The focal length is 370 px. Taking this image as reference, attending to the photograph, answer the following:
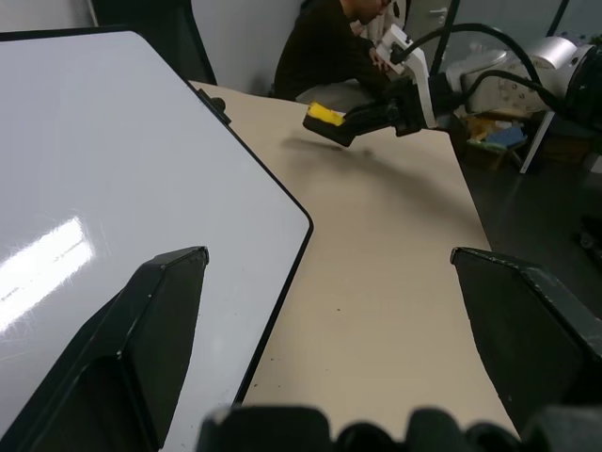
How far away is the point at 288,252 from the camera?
0.267m

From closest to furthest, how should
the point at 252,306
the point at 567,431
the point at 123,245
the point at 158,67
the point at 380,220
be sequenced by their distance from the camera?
the point at 567,431, the point at 123,245, the point at 252,306, the point at 158,67, the point at 380,220

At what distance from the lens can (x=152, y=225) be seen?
19.0 cm

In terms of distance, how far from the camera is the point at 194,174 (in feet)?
0.768

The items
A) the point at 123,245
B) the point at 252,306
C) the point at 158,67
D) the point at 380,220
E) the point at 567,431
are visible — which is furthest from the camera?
the point at 380,220

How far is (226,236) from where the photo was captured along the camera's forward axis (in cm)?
22.7

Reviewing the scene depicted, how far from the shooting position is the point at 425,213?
37.2 centimetres

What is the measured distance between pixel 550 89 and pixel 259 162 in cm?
27.0

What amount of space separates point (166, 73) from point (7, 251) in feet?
0.588

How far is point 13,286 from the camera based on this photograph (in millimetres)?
130

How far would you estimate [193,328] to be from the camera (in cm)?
9.2

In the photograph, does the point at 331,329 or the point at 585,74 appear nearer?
the point at 331,329

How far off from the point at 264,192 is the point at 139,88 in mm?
110

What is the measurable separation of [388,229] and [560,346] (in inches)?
10.87

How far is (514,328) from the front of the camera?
0.075 metres

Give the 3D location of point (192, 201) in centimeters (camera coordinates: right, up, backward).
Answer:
(-6.5, 1.6, -22.0)

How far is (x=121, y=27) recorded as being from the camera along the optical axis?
252 mm

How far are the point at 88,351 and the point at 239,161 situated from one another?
23.4 cm

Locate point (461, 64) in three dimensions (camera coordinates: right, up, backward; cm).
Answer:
(16.7, 17.1, -38.2)

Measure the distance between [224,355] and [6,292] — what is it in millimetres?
94

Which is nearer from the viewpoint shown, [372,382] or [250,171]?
[372,382]

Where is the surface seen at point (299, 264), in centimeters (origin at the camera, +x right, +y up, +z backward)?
(-0.1, -2.7, -27.5)
